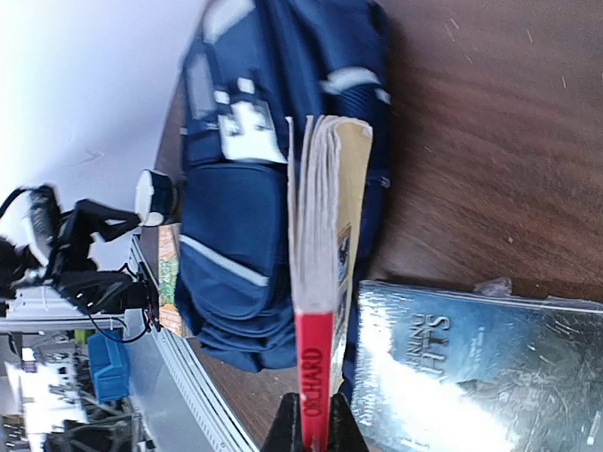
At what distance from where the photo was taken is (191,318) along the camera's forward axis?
42.1cm

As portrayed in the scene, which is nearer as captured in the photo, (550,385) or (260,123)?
(550,385)

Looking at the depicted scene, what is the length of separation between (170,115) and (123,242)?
393mm

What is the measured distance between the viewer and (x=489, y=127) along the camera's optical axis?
0.22m

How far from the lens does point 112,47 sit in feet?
2.02

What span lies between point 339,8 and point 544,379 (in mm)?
324

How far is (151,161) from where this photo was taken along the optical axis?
2.624ft

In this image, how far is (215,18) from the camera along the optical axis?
315mm

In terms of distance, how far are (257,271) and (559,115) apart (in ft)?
0.93

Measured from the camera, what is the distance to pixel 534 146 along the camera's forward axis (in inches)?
7.66

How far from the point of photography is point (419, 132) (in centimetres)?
26.6

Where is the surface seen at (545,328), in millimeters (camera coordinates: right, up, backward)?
(153, -65, -168)

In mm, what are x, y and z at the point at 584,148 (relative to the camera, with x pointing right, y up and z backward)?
(189, 52, -167)

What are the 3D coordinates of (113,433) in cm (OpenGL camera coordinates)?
(-152.8, -166.8, -209.4)

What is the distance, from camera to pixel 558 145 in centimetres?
18.1

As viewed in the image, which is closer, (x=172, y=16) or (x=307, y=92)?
(x=307, y=92)

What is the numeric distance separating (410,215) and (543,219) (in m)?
0.11

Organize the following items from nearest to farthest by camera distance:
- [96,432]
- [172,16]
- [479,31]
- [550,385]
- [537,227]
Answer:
1. [550,385]
2. [537,227]
3. [479,31]
4. [172,16]
5. [96,432]

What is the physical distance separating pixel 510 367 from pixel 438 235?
0.12m

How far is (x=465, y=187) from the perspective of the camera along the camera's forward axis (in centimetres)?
23.5

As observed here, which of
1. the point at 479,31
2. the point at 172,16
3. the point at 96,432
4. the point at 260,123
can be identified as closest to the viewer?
the point at 479,31

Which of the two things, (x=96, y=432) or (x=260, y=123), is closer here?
(x=260, y=123)

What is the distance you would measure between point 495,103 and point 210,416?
59.7 cm
